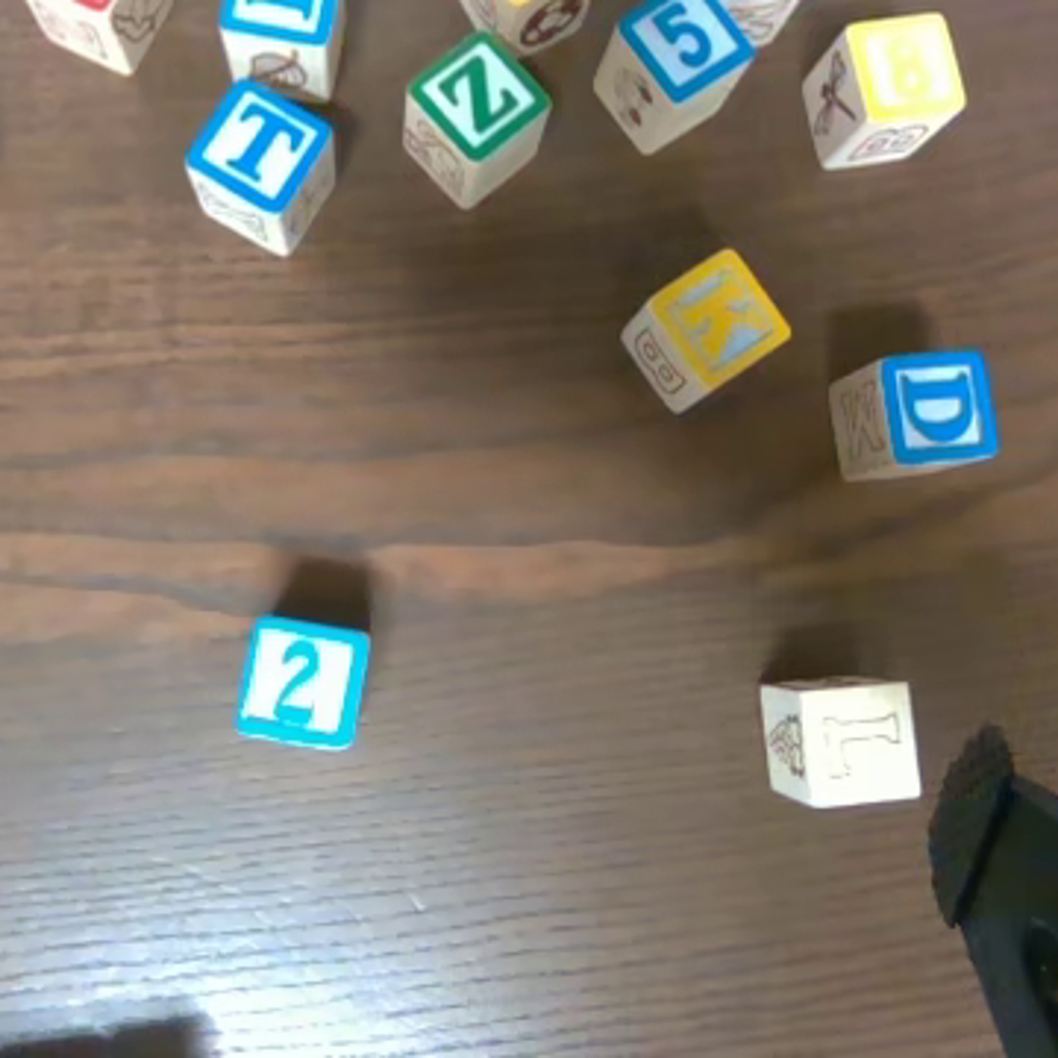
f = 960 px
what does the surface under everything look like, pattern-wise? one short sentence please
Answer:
it has a brown wood grain with darker and lighter streaks running across it.
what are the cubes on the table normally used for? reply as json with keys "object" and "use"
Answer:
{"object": "toy alphabet blocks", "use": "stacking, playing and learning letters and numbers"}
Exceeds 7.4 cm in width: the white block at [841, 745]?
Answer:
no
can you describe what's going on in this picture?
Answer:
a bunch of wooden toy blocks with letters, numbers and little pictures on them are scattered over a dark wooden surface, mostly towards the top. a black gripper finger pokes in at the lower right, and there's a bright patch of glare at the bottom left.
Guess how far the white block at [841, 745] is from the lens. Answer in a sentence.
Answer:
I'd say 25.0 cm.
